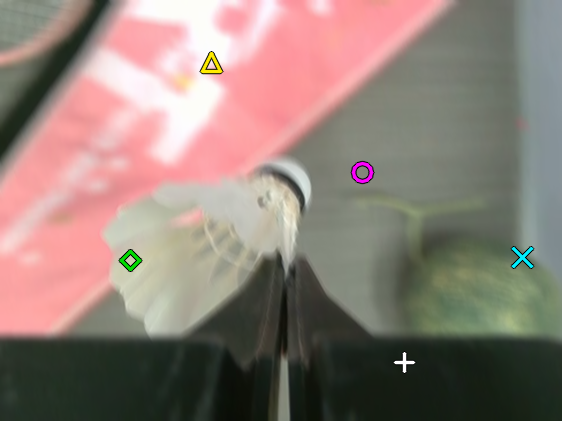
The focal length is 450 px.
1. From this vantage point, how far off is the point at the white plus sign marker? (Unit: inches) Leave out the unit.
1.3
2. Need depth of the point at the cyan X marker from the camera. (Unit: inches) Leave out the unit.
13.2
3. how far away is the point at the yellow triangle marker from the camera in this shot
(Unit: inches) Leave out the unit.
15.1
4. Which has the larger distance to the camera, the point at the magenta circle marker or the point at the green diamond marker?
point at the magenta circle marker
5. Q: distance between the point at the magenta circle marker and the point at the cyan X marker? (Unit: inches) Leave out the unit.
6.0
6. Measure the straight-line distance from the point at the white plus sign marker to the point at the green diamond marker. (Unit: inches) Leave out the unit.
5.7
